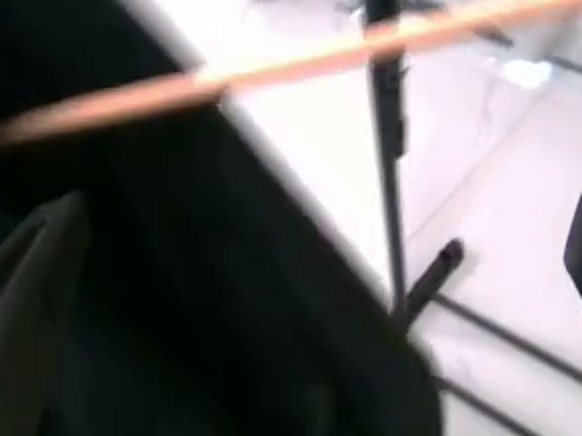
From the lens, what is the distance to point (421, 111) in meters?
1.586

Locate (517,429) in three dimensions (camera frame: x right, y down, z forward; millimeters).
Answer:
(380, 356, 1085)

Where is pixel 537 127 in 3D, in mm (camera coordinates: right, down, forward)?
(564, -209, 1491)

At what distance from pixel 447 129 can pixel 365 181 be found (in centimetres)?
24.3

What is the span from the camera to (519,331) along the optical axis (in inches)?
47.13

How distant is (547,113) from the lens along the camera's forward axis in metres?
1.510

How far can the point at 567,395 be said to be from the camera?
1.109 m

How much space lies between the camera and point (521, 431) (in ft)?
3.549

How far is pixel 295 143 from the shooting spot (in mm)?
1598

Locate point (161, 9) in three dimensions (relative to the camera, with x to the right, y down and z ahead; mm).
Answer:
(-413, -662, 2044)

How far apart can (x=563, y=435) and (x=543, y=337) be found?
18.2 centimetres

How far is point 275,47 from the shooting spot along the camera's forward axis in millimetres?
1821

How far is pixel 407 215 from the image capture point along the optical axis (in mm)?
1411

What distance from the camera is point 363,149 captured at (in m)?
1.541
